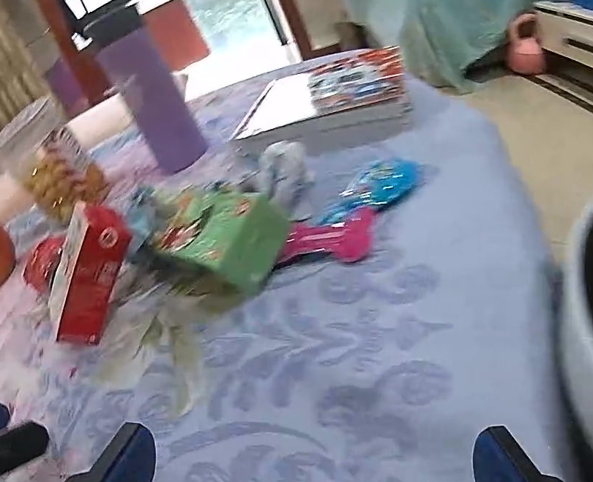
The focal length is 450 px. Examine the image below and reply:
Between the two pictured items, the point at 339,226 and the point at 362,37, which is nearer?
the point at 339,226

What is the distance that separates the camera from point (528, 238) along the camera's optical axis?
20.0 centimetres

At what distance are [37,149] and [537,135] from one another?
1.24 metres

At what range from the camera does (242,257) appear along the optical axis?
0.751 feet

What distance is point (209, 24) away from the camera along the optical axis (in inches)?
128.49

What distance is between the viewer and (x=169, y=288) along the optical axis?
0.27 metres

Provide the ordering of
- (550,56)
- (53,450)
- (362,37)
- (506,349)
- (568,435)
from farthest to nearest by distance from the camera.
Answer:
1. (362,37)
2. (550,56)
3. (53,450)
4. (506,349)
5. (568,435)

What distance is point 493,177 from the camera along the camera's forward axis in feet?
0.83

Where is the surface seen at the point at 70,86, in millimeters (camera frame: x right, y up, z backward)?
(-1398, 1011, -2451)

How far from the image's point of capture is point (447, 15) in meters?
1.44

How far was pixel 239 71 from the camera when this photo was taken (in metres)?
2.93

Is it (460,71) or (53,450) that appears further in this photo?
(460,71)

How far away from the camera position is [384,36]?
5.860 feet

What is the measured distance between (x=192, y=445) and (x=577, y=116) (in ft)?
4.70

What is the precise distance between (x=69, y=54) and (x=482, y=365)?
286.2cm

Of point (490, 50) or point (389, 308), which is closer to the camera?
point (389, 308)

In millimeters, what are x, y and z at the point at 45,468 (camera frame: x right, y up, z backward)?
(-140, -119, -195)

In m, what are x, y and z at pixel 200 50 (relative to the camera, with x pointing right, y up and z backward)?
(-0.764, 1.551, -3.356)

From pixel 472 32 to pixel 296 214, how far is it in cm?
154.4

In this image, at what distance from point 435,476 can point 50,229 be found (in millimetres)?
511

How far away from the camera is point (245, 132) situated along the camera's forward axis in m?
0.39

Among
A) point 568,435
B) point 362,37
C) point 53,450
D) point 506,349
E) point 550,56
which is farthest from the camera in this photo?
point 362,37

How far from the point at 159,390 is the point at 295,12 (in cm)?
255.3
